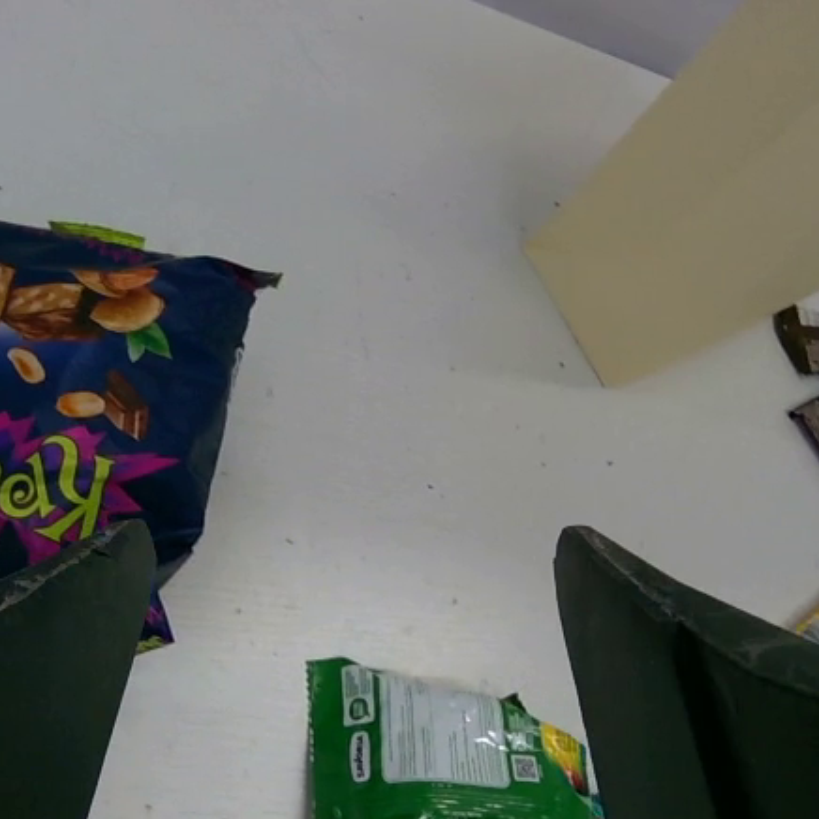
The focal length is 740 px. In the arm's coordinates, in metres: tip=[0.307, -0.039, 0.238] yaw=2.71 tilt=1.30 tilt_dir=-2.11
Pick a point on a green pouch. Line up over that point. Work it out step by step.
Green pouch: pixel (451, 797)
Going straight down, the gripper lands at: (196, 666)
Offset right in the image ≈ 0.106 m
Offset up in the image ≈ -0.055 m
Image right, in the arm's axes = (cos(yaw), sin(yaw)) = (cos(2.71), sin(2.71)) = (-0.908, 0.418)
Image up, in the arm's axes = (-sin(yaw), cos(yaw)) = (-0.418, -0.908)
Move = offset right · image right + offset up · image up = 0.106 · (-0.908, 0.418) + (-0.055) · (-0.418, -0.908) = (-0.073, 0.094) m
Target = tip + move = (0.307, -0.039) + (-0.073, 0.094) = (0.234, 0.055) m
Distance to move = √((-0.073)² + 0.094²) = 0.119 m
Lined up before the move (within 0.02 m)? 0.119 ≥ 0.02, so no
